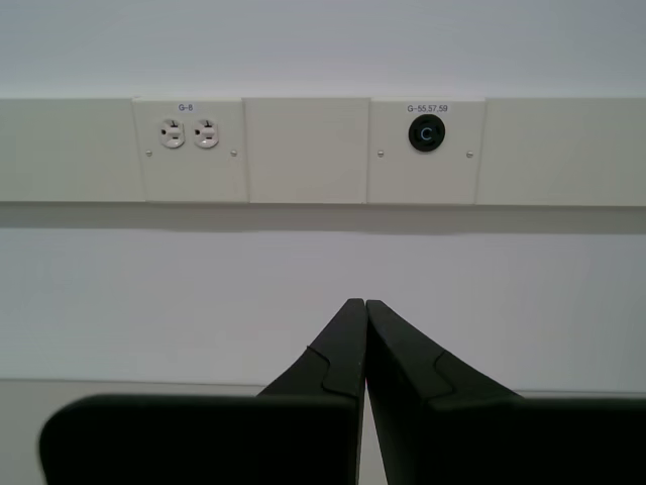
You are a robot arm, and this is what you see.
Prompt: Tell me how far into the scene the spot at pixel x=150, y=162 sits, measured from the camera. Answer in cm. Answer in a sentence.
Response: The spot at pixel x=150, y=162 sits 45.0 cm from the camera.

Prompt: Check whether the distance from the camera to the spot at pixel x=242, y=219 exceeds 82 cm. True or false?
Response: false

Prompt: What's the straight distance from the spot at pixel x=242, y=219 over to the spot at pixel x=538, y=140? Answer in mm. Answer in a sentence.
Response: The straight-line distance between the spot at pixel x=242, y=219 and the spot at pixel x=538, y=140 is 364 mm.

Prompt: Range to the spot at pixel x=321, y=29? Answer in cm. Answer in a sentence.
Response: The estimated depth of the spot at pixel x=321, y=29 from the camera is 43.9 cm.

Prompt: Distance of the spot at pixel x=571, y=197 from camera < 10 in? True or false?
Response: false

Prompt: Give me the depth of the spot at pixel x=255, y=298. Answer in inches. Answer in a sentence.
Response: The spot at pixel x=255, y=298 appears at a camera distance of 21.8 in.

